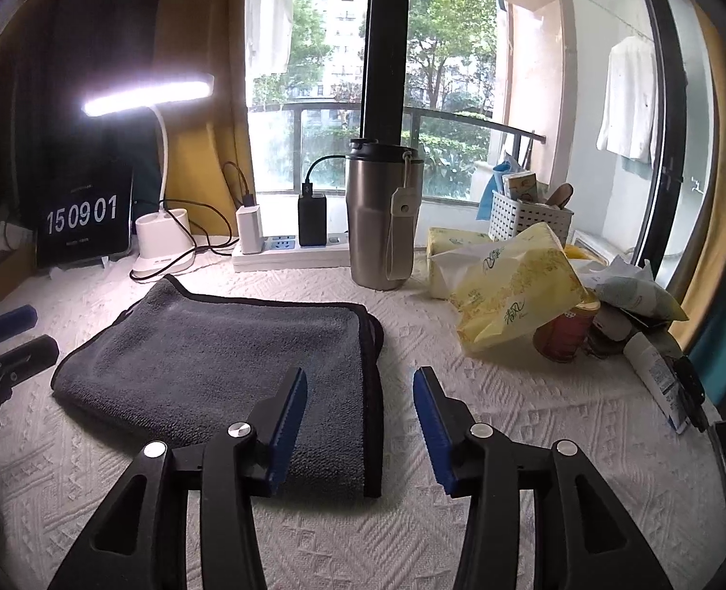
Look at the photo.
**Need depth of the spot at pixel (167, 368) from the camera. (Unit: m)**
About 0.20 metres

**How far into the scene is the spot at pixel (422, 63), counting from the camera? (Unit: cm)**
About 183 centimetres

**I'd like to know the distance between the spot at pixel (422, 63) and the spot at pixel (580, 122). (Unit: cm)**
About 131 centimetres

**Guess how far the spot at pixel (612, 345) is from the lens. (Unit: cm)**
About 24 centimetres

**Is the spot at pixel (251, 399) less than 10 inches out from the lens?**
Yes

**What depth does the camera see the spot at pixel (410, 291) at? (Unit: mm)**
About 351 millimetres

